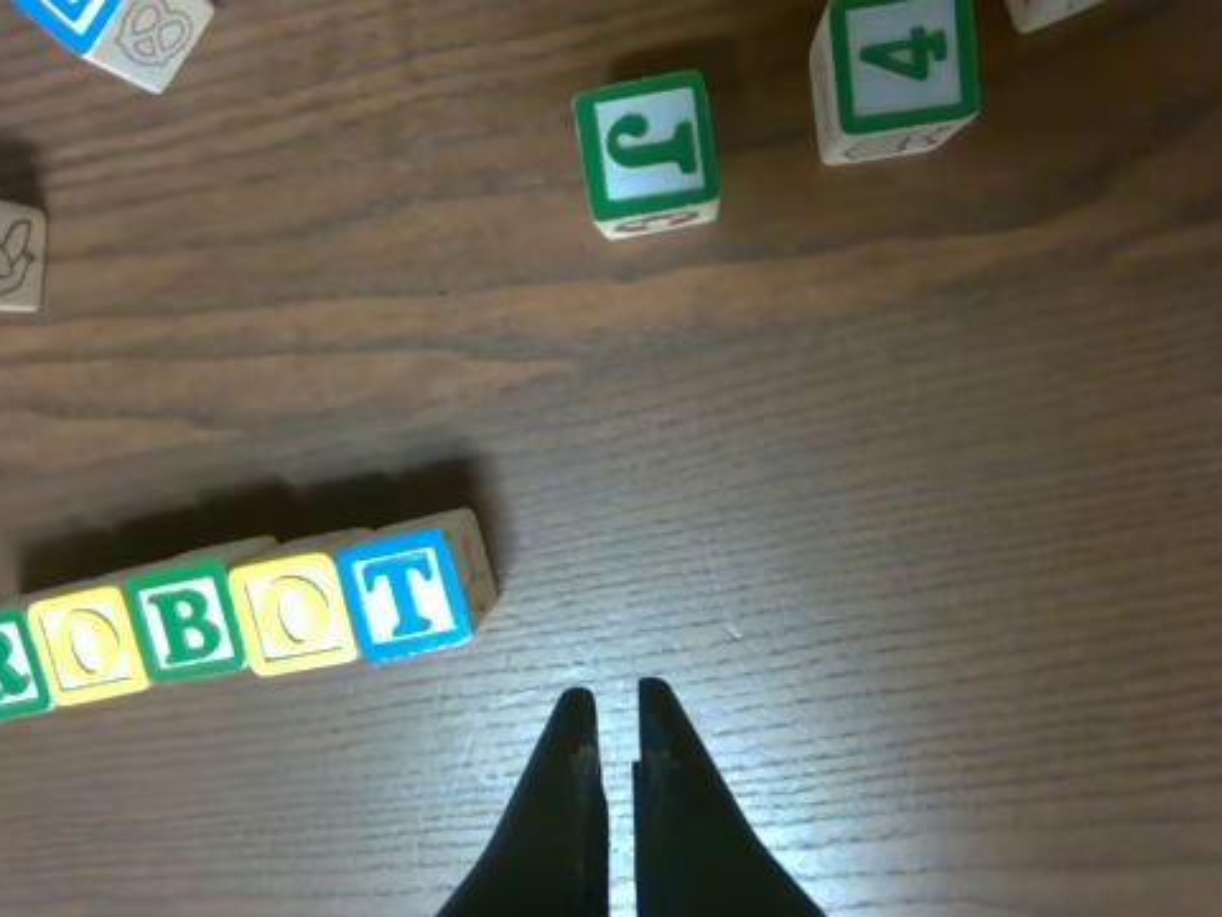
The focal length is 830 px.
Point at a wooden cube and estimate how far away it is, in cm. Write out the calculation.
Pixel: (416, 574)
Edge pixels: (350, 605), (489, 570)
Apparent span = sqrt((489 - 350)^2 + (605 - 570)^2) = 143 px
Actual span: about 3.7 cm
Depth = focal length * actual span / apparent span = 830 * 3.7 / 143 = 21.5 cm
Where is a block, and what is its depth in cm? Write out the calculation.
Pixel: (642, 118)
Edge pixels: (583, 167), (714, 145)
Apparent span = sqrt((714 - 583)^2 + (167 - 145)^2) = 133 px
Actual span: about 3.0 cm
Depth = focal length * actual span / apparent span = 830 * 3.0 / 133 = 18.7 cm
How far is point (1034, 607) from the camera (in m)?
0.220
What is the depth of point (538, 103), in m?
0.220
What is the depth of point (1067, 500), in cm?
21.6
